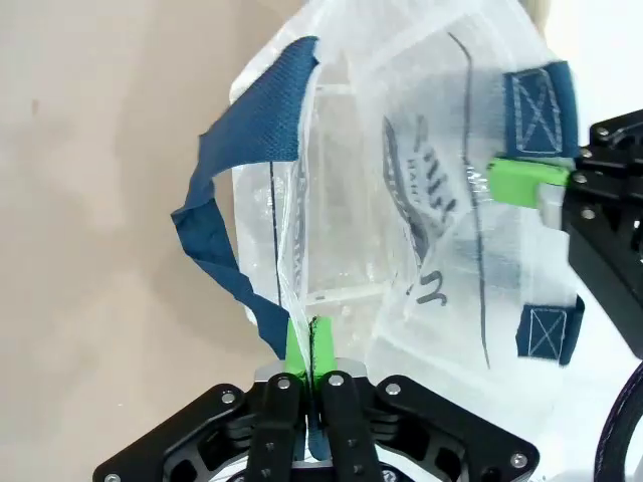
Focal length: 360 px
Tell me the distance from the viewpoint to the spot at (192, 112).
0.307 m
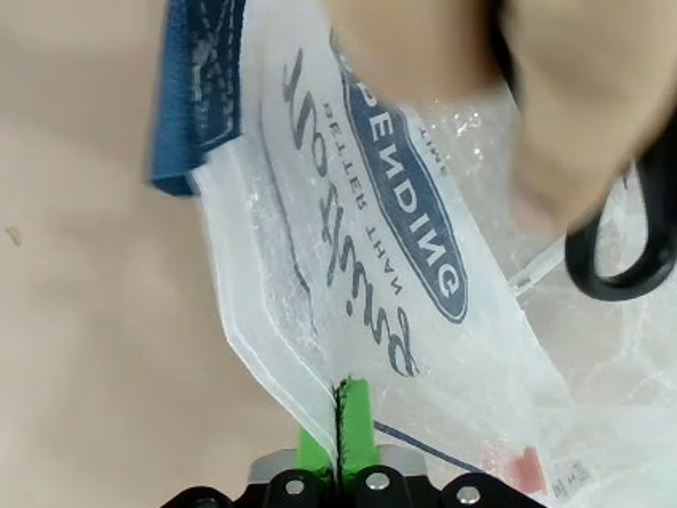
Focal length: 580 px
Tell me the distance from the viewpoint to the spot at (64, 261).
0.317 m
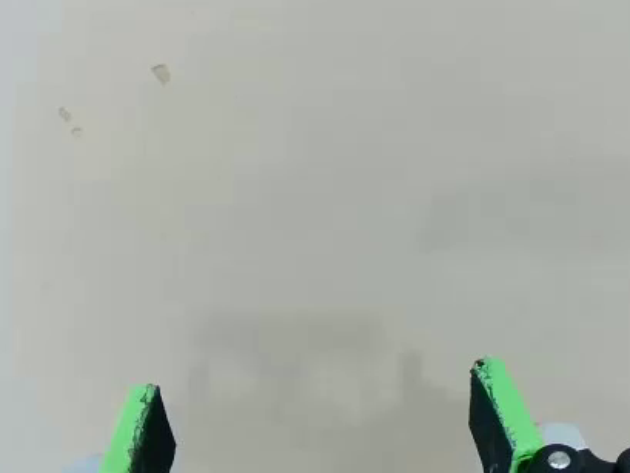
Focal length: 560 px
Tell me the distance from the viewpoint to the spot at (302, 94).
0.263 m
